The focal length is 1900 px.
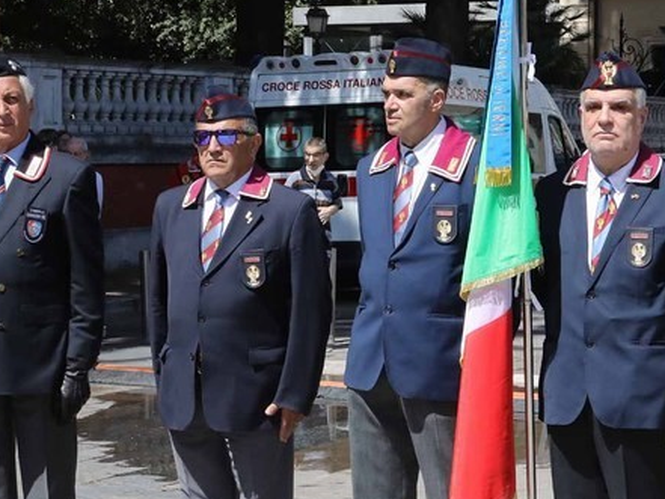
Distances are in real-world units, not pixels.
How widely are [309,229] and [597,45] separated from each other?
39.6 m

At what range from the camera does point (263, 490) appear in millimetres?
6553

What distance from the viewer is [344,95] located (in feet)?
68.5

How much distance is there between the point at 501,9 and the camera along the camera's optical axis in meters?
6.05

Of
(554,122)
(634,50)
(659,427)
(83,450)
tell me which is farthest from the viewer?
(634,50)

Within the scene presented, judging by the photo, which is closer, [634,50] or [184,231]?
[184,231]

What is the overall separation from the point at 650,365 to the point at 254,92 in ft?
53.0

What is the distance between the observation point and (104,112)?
23626 millimetres

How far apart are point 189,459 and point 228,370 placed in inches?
15.5

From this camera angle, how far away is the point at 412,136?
6.22 metres

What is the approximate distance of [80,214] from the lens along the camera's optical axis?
671 centimetres

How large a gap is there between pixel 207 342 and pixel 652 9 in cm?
3888

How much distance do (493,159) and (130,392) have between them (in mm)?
7846

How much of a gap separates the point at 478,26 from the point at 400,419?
22.9 m

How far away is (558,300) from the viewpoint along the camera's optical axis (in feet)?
19.4

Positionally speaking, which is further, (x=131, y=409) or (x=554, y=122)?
(x=554, y=122)

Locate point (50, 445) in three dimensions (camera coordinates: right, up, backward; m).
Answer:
(-0.99, -0.69, -6.76)

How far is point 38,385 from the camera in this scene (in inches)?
261

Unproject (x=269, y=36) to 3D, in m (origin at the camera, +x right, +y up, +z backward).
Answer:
(-0.79, 2.68, -24.14)

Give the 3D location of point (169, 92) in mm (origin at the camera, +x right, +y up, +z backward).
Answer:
(-2099, 2025, -24837)

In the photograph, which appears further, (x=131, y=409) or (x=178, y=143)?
(x=178, y=143)

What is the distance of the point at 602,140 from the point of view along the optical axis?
5771mm

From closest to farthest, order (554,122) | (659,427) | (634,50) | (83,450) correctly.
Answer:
(659,427) < (83,450) < (554,122) < (634,50)
